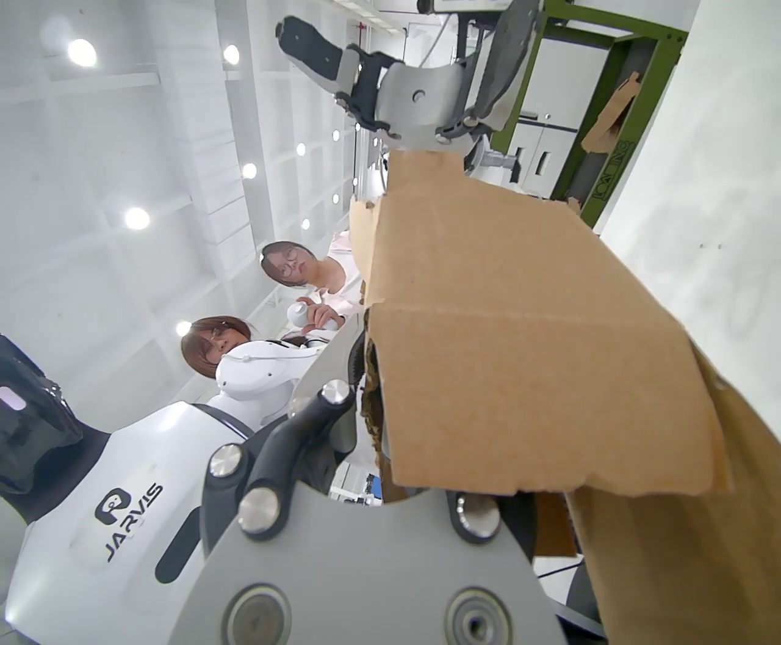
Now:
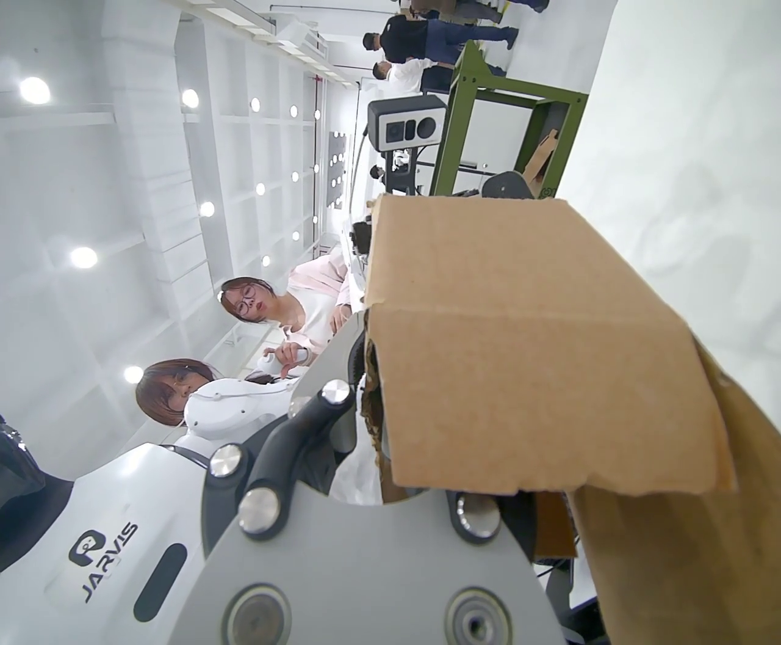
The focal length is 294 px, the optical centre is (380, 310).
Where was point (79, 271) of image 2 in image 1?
[133, 232]
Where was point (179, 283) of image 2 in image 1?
[225, 244]
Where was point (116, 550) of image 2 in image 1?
[140, 510]
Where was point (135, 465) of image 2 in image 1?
[166, 423]
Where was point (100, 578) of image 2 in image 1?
[123, 538]
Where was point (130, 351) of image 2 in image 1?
[181, 308]
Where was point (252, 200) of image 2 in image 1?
[293, 160]
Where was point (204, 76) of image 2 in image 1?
[245, 30]
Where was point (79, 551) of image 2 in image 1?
[105, 509]
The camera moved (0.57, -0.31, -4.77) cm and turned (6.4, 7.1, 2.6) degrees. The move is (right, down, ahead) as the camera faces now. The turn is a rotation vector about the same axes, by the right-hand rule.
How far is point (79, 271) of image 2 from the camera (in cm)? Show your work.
In image 1: (133, 232)
Lens distortion: too large to triangulate
Depth by eye ≈ 308.8 cm
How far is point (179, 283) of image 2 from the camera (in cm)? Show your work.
In image 1: (225, 244)
Lens distortion: small
Corrected for the turn = (225, 244) rotated by (-6.4, -7.1, -2.6) degrees = (176, 282)
Disparity in x = 176 − 179 = -3 px, too small to triangulate
Depth by eye ≈ 413.4 cm
